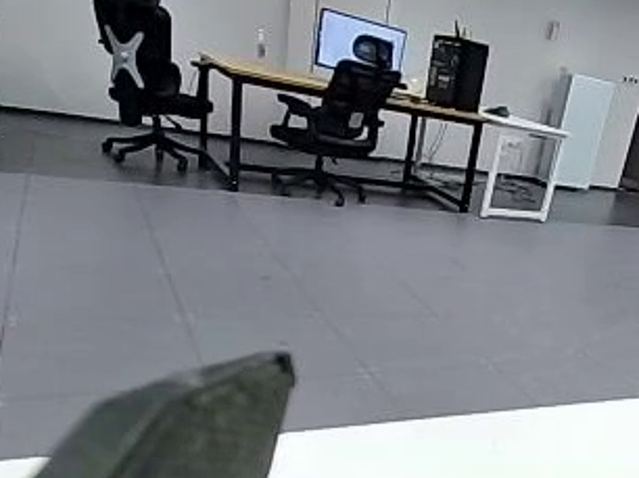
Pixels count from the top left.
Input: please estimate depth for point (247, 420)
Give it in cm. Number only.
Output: 8.7
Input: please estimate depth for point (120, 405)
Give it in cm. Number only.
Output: 7.3
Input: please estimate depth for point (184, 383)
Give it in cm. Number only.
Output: 7.9
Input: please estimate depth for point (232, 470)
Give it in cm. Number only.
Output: 8.2
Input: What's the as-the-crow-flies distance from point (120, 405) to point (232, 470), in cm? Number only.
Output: 1.8
